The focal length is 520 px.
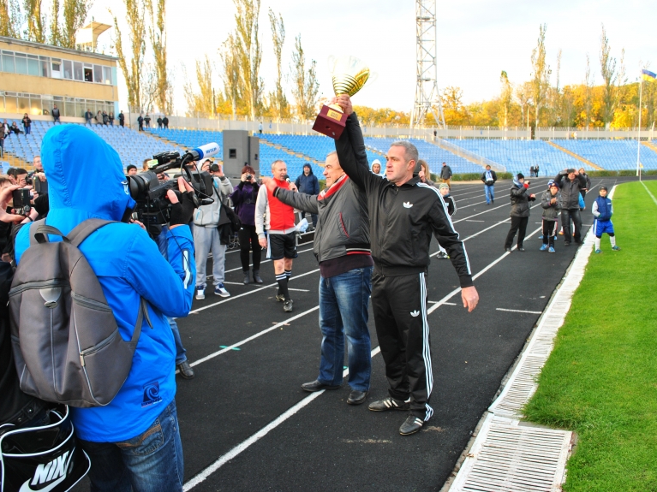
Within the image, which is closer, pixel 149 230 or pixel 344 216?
pixel 149 230

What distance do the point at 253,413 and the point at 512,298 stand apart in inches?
209

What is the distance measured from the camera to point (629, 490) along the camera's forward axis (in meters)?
3.14

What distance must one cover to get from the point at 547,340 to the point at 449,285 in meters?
3.29

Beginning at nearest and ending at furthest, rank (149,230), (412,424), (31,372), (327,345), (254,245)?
1. (31,372)
2. (149,230)
3. (412,424)
4. (327,345)
5. (254,245)

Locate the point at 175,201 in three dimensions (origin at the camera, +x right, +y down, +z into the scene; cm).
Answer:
(-79, -23, 270)

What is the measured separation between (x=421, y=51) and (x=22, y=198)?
6409cm

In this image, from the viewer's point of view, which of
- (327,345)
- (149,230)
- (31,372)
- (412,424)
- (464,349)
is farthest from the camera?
(464,349)

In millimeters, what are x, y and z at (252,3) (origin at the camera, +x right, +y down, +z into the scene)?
(-6740, -21459, 45919)

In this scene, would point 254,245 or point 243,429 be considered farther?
point 254,245

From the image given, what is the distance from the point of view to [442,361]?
563 centimetres

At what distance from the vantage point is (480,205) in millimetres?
25049

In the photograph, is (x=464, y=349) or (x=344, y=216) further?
(x=464, y=349)

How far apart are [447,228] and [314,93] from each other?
56.0 m

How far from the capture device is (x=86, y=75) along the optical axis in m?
35.7

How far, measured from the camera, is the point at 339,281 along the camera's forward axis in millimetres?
4503

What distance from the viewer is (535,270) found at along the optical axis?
1056 cm

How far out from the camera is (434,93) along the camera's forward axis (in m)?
63.1

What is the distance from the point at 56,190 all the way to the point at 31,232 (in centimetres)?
18

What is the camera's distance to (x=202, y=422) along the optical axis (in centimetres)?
440

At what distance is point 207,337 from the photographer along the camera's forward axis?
21.9ft

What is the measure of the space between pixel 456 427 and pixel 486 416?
33 cm

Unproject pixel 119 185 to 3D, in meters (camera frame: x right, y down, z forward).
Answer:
(-0.82, -0.24, 2.05)
